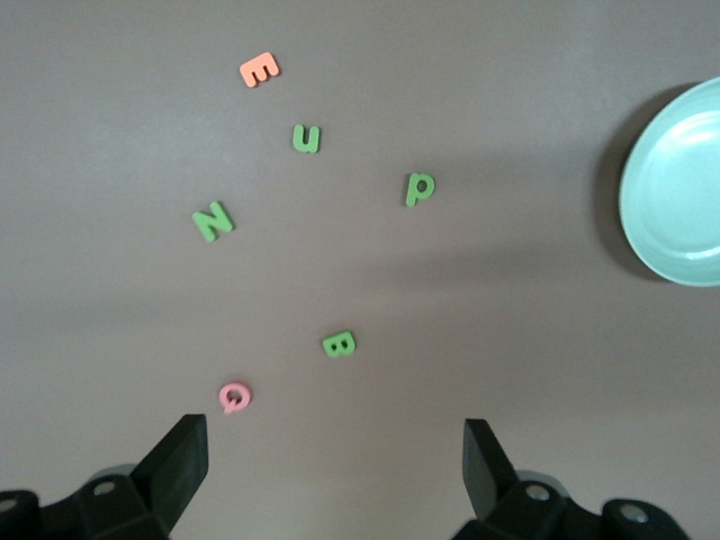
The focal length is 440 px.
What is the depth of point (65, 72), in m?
0.393
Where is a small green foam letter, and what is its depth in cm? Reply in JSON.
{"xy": [214, 222], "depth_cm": 42.6}
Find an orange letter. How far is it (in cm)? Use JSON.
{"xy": [263, 66], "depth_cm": 39.5}
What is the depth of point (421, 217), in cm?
43.8
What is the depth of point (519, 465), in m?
0.519
